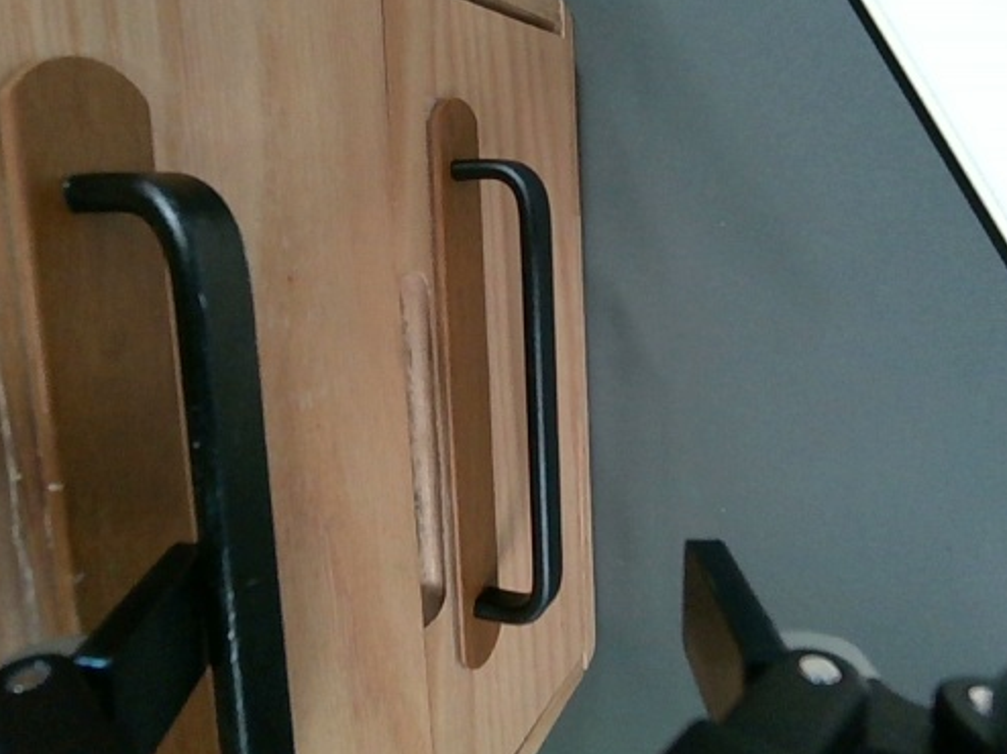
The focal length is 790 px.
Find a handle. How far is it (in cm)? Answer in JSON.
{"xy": [194, 229], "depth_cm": 12.9}
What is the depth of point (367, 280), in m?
0.23
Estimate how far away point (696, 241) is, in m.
0.37
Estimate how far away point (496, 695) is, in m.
0.31
